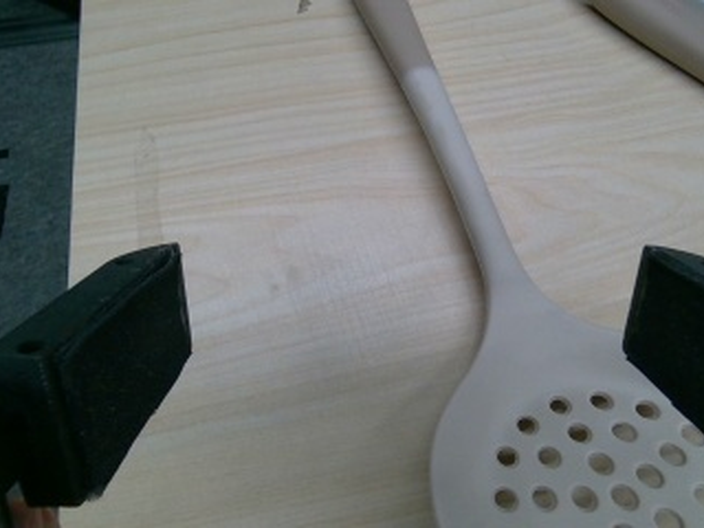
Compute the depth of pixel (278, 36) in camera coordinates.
approximately 23.2 centimeters
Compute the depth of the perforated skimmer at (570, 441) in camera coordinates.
approximately 13.9 centimeters
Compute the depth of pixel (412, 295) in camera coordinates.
approximately 17.6 centimeters
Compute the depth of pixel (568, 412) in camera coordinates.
approximately 14.6 centimeters
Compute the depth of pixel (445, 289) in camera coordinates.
approximately 17.6 centimeters
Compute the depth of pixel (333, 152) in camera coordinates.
approximately 20.3 centimeters
